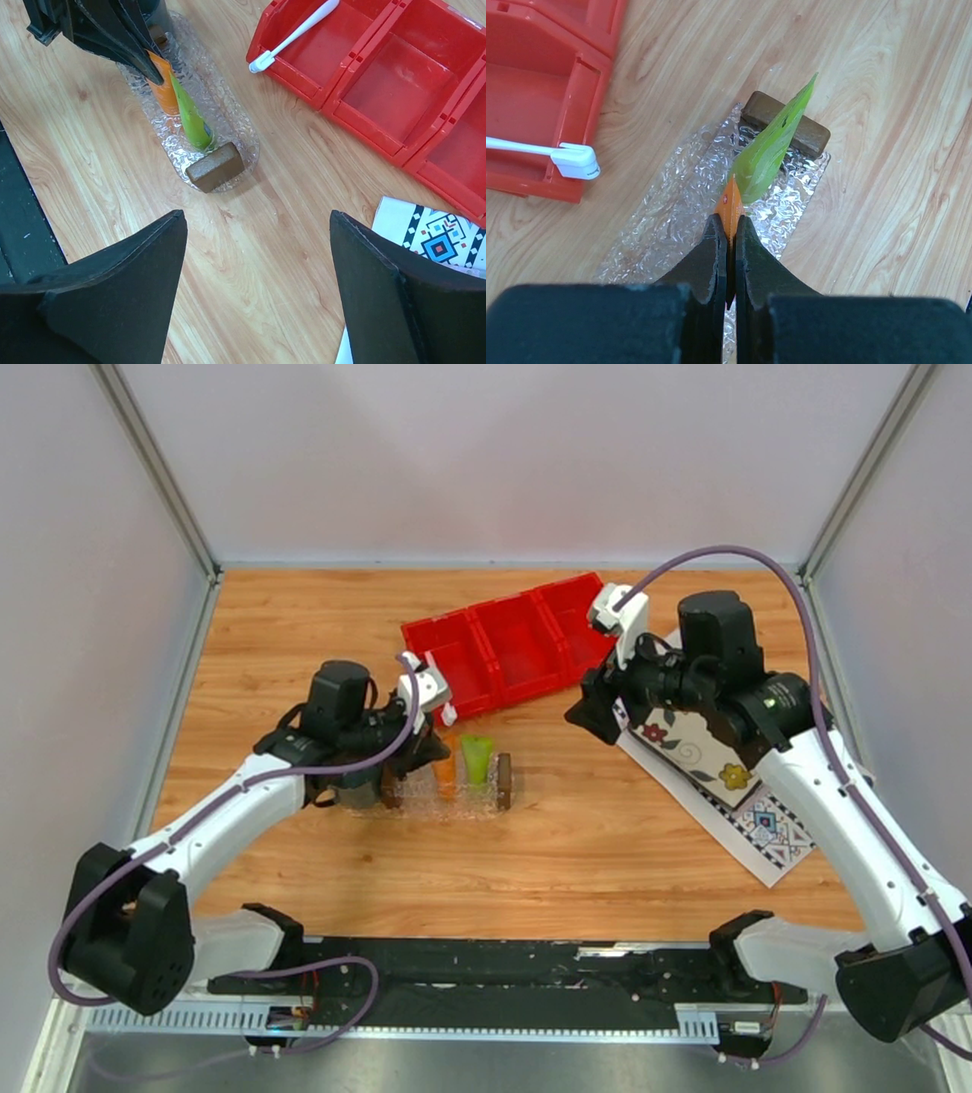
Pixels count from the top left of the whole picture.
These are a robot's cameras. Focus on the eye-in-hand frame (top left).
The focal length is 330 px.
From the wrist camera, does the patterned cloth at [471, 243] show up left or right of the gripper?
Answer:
Right for the patterned cloth at [471, 243].
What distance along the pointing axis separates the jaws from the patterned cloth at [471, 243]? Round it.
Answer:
11 cm more.
